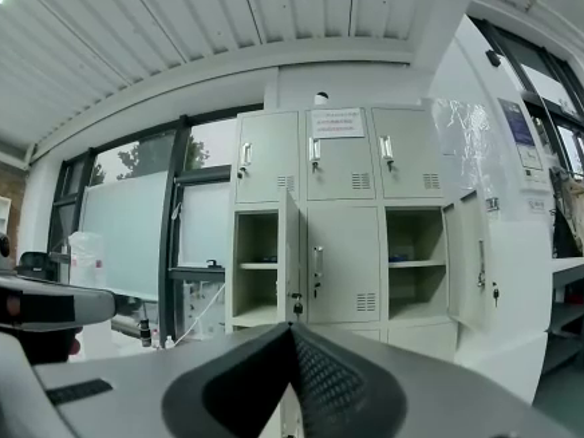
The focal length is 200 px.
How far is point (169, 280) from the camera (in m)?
1.569
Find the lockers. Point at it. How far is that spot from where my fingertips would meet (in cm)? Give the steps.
Where the fingertips would meet: pixel (279, 320), depth ≈ 10.7 cm
Lockers: pixel (340, 243), depth ≈ 72.0 cm
Forward = object depth − fingertip depth = 72.0 − 10.7 = 61.3 cm
Right of the fingertips ≈ 18.3 cm
Down from the fingertips ≈ 1.1 cm
Straight-line distance = √(forward² + right² + down²) = √(61.3² + 18.3² + 1.1²) = 64.0 cm
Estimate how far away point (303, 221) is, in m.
0.753
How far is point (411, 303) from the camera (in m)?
0.894
